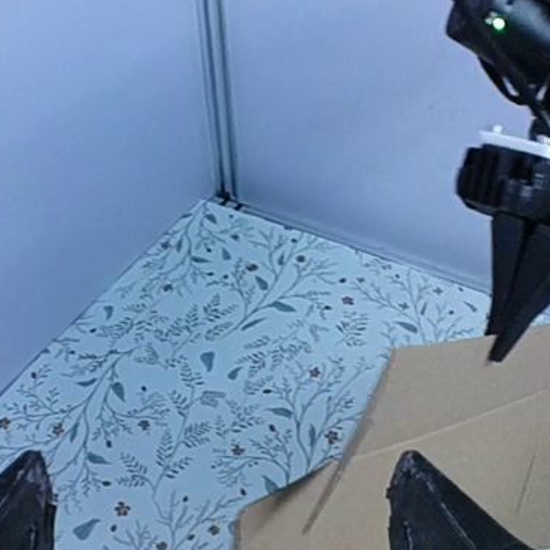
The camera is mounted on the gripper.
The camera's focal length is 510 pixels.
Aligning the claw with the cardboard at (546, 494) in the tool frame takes 11.2in right and 10.6in down.
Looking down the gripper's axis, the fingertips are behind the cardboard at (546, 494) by 5.7in.
